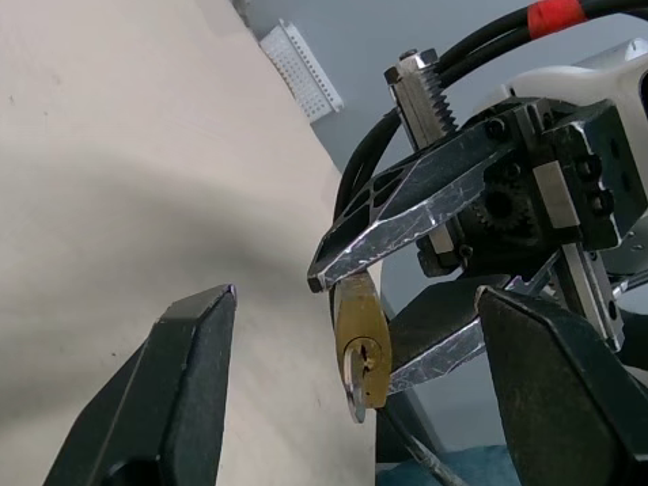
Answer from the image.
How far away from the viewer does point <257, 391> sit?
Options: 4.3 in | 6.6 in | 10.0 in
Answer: 10.0 in
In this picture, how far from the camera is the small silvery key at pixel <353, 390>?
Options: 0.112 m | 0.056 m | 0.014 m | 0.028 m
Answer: 0.112 m
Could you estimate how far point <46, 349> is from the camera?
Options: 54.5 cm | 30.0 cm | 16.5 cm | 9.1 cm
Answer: 16.5 cm
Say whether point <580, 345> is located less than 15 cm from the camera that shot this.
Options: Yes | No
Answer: Yes
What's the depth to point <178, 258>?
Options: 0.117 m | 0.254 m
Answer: 0.254 m
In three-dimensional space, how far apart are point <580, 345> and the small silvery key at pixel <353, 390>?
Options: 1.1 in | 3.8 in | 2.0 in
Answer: 2.0 in
